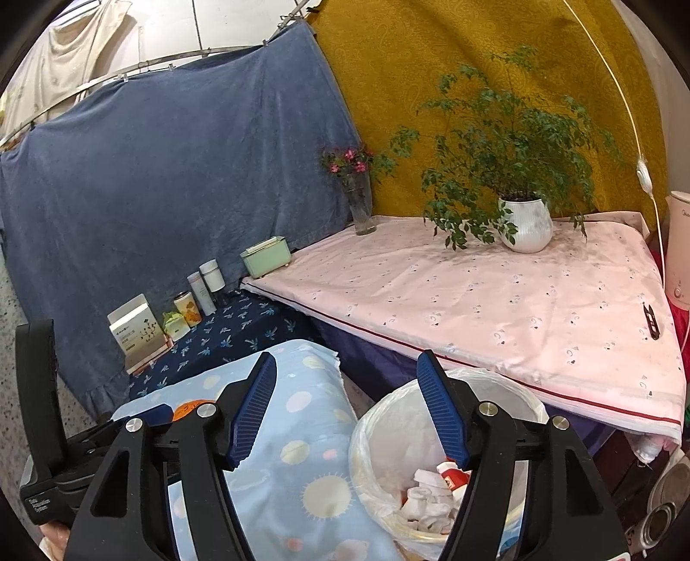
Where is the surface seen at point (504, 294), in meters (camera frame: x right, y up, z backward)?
(0.305, -0.010, -0.454)

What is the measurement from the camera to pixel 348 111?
983 mm

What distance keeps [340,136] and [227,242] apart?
69.4 centimetres

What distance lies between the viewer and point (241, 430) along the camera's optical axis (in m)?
0.074

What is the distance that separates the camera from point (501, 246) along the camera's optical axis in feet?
2.124

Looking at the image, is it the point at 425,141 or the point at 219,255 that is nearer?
the point at 425,141

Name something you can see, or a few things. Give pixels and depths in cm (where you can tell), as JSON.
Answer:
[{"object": "kettle", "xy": [679, 250]}, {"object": "bin", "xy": [375, 414], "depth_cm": 33.6}]

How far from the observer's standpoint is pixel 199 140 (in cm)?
87.8

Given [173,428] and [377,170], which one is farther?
[377,170]

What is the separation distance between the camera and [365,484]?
0.243 m

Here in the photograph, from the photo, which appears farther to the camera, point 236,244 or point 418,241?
point 236,244

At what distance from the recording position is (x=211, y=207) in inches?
39.12

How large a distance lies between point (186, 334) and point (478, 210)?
3.592 feet

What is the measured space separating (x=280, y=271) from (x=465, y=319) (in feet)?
2.537

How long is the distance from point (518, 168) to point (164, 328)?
1327 millimetres

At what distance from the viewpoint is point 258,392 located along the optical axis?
0.094 m

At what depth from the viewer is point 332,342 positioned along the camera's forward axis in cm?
98.8

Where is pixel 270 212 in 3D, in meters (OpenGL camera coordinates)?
(-0.350, 0.351, -1.148)
